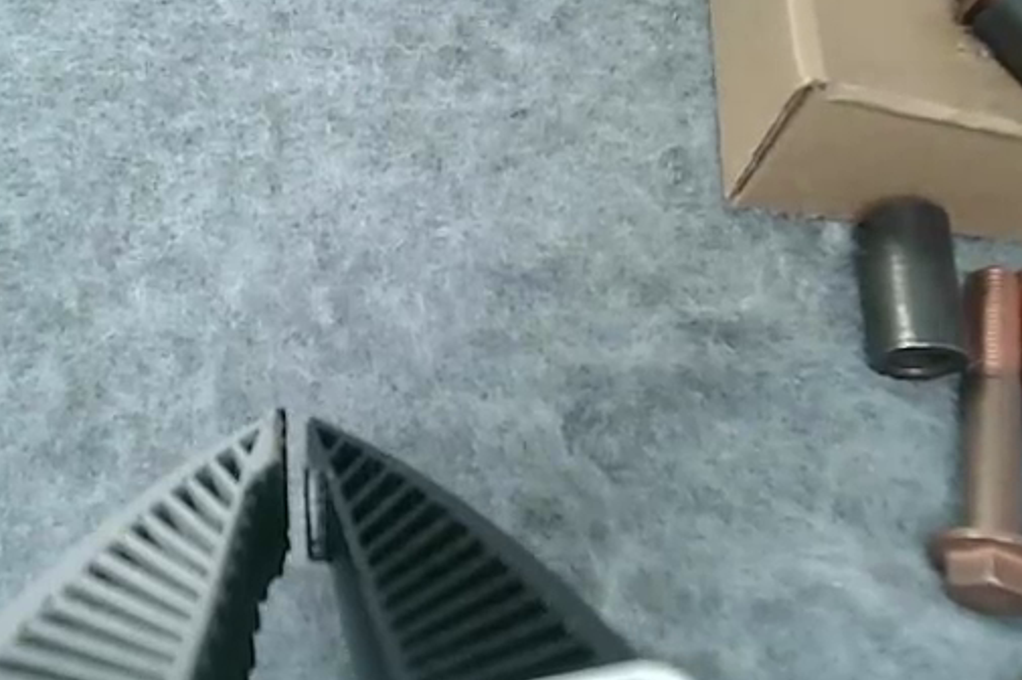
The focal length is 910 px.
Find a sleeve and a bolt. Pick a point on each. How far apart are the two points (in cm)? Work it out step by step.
Sleeve: pixel (909, 288), depth ~ 17.6 cm
Bolt: pixel (988, 450), depth ~ 16.4 cm
Difference across the image ~ 3.0 cm
Depth difference = 17.6 - 16.4 = 1.2 cm
Distance = sqrt(difference across the image**2 + depth difference**2) = sqrt(3.0**2 + 1.2**2) = 3.2 cm
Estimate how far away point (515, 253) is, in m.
0.194
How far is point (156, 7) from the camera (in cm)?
22.1
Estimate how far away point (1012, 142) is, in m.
0.176
